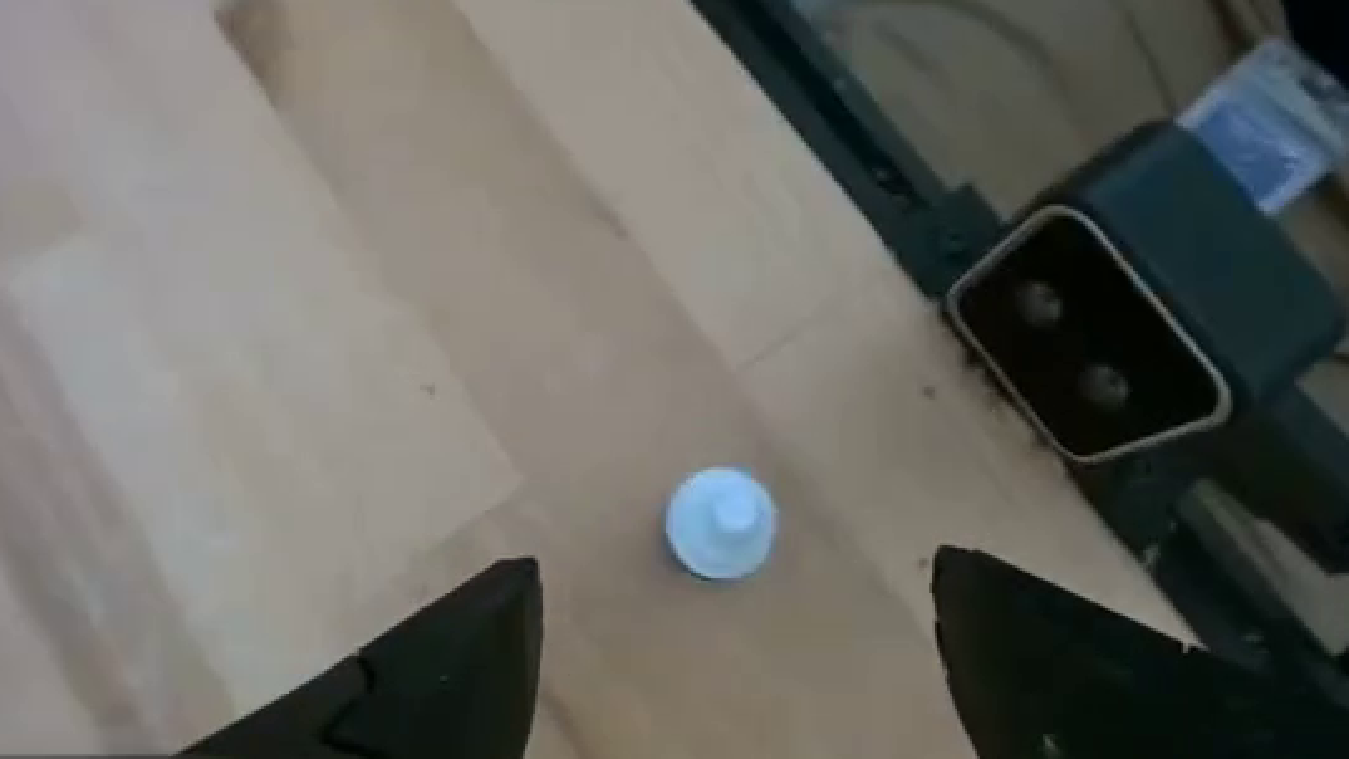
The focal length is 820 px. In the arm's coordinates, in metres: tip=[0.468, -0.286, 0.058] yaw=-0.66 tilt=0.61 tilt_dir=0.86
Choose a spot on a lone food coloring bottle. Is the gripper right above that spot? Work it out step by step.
Lone food coloring bottle: at (719, 524)
Going straight down, the gripper lands at: (716, 584)
Error right in the picture ≈ 0.000 m
Error up in the picture ≈ 0.009 m
Picture right, in the arm's axes = (cos(yaw), sin(yaw)) = (cos(-0.66), sin(-0.66)) = (0.790, -0.613)
Picture up, in the arm's axes = (-sin(yaw), cos(yaw)) = (0.613, 0.790)
Move = error right × picture right + error up × picture up = 0.000 × (0.790, -0.613) + 0.009 × (0.613, 0.790) = (0.006, 0.007) m
Goal = tip + move = (0.468, -0.286) + (0.006, 0.007) = (0.474, -0.279) m
Length of the move = √(0.006² + 0.007²) = 0.009 m
Lined up (within 0.02 m)? 0.009 < 0.02, so yes
